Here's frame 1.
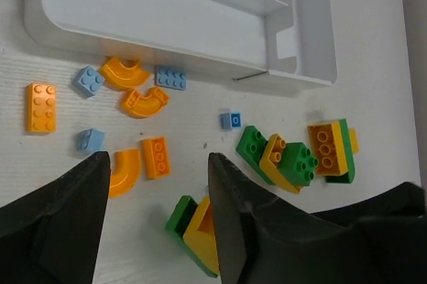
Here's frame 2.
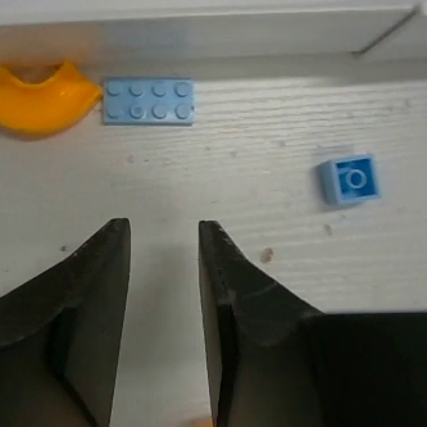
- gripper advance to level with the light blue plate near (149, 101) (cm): 5
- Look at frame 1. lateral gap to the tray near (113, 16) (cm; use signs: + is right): -4
